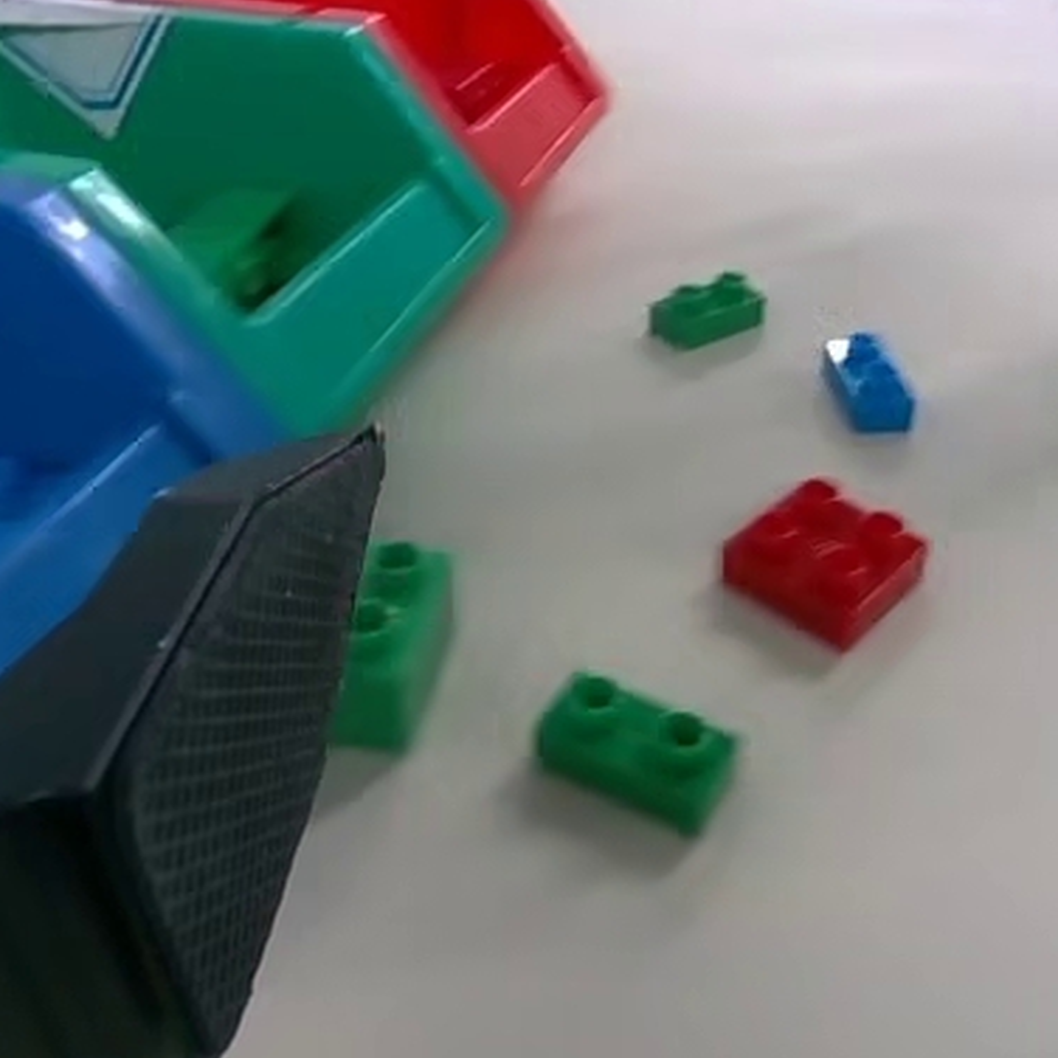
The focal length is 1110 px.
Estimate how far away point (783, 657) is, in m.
0.218
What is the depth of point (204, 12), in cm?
29.3
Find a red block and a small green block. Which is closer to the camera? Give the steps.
Red block: at (831, 564), depth ~ 22.8 cm
Small green block: at (406, 586), depth ~ 19.7 cm
Comparison: 19.7 < 22.8
Closer to the camera: small green block
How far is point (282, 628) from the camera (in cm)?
7.7
